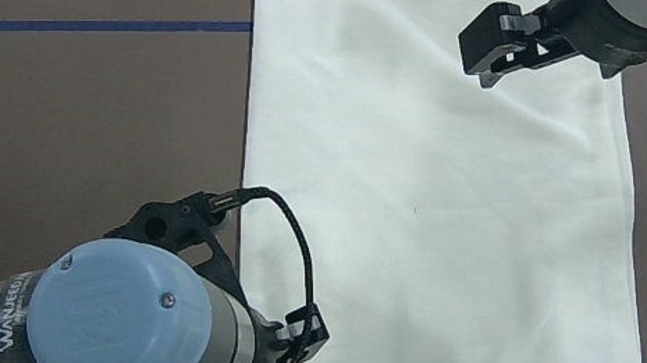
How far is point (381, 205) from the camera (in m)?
0.829
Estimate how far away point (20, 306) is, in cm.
47.9
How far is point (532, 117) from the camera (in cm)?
85.5
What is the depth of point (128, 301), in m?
0.452
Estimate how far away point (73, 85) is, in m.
0.878
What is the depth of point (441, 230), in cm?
82.2
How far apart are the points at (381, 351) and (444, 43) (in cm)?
28.3
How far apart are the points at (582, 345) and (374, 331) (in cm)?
16.9
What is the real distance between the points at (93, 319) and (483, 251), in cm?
42.3
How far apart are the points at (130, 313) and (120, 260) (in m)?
0.026
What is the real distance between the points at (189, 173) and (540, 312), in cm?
32.4
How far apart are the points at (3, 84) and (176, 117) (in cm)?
16.2
